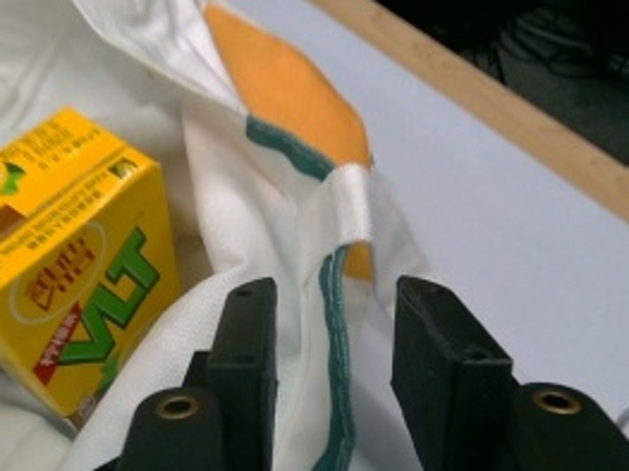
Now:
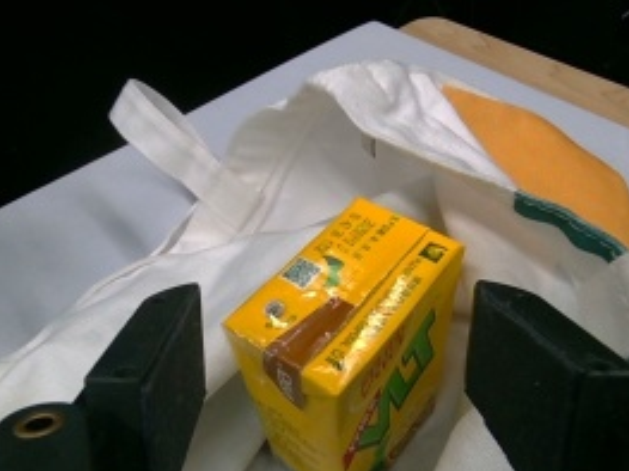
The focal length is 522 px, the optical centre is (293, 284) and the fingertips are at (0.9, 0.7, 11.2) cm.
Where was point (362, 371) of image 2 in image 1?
[17, 281]
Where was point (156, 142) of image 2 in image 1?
out of view
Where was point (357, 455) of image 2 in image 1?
[63, 369]
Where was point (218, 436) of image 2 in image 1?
out of view
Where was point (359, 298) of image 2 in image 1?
[31, 208]
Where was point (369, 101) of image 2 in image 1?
[112, 7]
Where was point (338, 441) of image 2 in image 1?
[16, 352]
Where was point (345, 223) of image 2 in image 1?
[40, 131]
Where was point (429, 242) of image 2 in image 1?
[122, 158]
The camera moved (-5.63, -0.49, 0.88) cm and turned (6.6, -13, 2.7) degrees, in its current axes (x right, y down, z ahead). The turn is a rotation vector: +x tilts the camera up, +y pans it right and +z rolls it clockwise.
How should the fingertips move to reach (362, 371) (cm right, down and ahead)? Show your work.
Same point in image 1: (17, 281)
Lens distortion: small
With the camera's turn undone = (17, 281) rotated by (-6.6, 13, -2.7) degrees = (155, 349)
Disparity in x = 155 - 362 = -207 px
Pixels from centre = 155 - 293 = -138 px
Depth = (focal length · move right - pixels from centre · move ahead) / disparity = (522 · (-5.63) - (-138) · 0.88) / (-207) = (-2938.86 - (-121.44)) / (-207) = -2817.42 / (-207) = 13.6 cm
Right of the camera = (x - centre x) · depth / focal length = (362 - 293) · 13.6 / 522 = 1.8 cm
Down from the camera = (y - centre y) · depth / focal length = (371 - 284) · 13.6 / 522 = 2.3 cm
From the fingertips = (right, down, depth) - fingertips = (1.8, 2.3, 13.6) - (0.9, 0.7, 11.2) = (0.9, 1.6, 2.4) cm
Would the fingertips close on that exact spot? no
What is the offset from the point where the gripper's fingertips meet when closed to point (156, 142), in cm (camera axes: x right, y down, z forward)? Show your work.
Same point in image 1: out of view, so can't triangulate
Depth ≈ 26.4 cm
Right of the camera = (x - centre x) · depth / focal length = (156 - 293) · 26.4 / 522 = -6.9 cm
Down from the camera = (y - centre y) · depth / focal length = (142 - 284) · 26.4 / 522 = -7.2 cm
From the fingertips = (right, down, depth) - fingertips = (-6.9, -7.2, 26.4) - (0.9, 0.7, 11.2) = (-7.8, -7.9, 15.2) cm
Would the fingertips close on that exact spot? no
